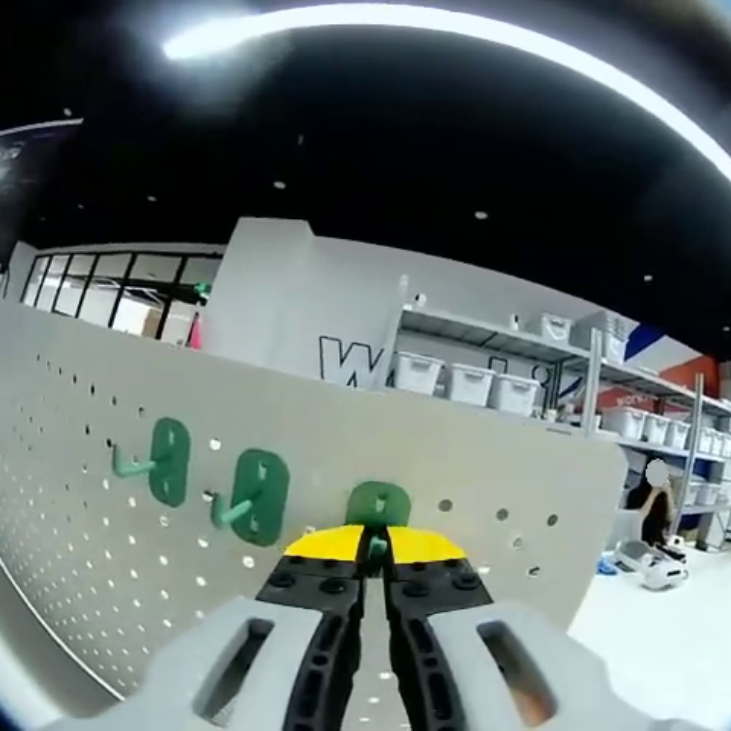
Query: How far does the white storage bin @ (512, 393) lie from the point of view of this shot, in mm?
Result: 1987 mm
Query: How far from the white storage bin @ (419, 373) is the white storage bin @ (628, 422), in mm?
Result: 1838 mm
